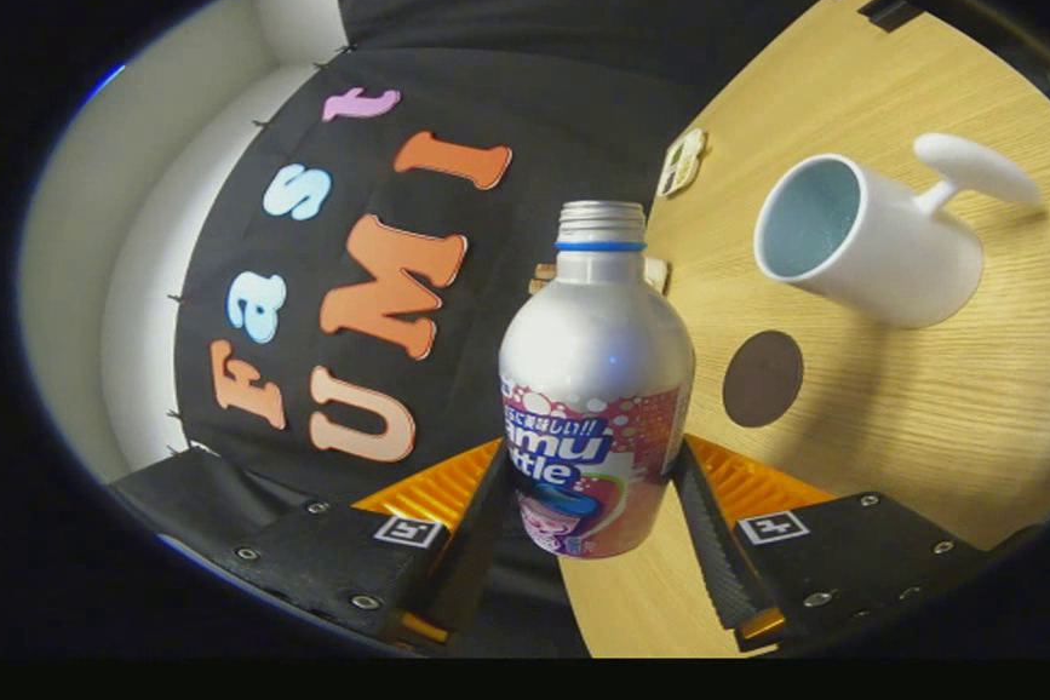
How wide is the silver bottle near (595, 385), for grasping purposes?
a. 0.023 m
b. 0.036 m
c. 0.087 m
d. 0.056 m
d
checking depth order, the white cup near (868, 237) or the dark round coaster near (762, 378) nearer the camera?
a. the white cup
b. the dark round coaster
a
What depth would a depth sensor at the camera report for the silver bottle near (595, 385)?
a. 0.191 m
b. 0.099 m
b
